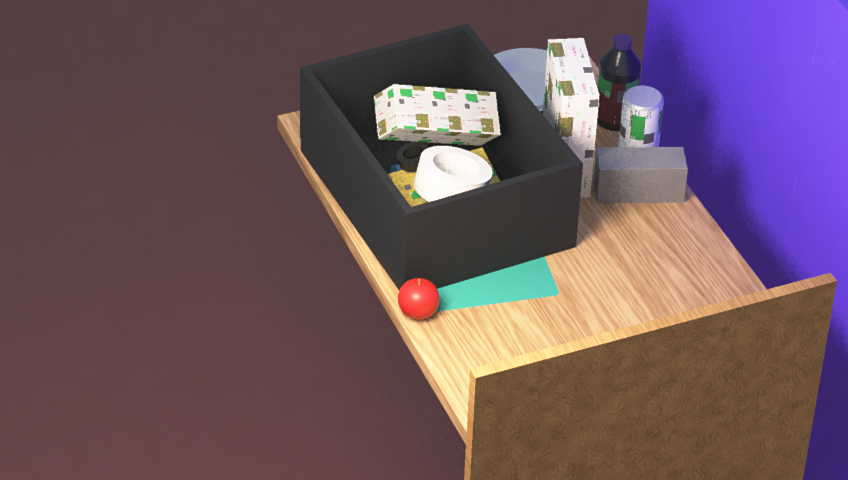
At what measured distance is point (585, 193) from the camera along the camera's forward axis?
13.941ft

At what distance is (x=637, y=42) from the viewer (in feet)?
19.97

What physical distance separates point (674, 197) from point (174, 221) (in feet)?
5.27

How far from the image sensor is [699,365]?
3.89m

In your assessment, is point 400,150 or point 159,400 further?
point 159,400

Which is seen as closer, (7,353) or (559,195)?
(559,195)

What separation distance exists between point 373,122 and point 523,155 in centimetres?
27.9

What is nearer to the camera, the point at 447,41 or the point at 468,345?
the point at 468,345

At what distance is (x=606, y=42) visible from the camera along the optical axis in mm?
6083

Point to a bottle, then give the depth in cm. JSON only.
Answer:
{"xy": [616, 81], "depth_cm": 432.3}

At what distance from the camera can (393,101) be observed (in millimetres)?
4102

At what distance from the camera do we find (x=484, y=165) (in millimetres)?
4119

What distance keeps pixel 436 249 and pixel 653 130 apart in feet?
1.56

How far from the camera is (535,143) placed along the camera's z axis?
13.663 feet

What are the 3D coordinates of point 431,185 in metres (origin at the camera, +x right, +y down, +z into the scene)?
(0.012, -0.084, 4.065)

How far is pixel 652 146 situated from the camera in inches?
169.17

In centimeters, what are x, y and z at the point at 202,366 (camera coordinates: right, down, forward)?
(-43.9, 25.1, 521.9)

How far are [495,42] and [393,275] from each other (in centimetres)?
207.1
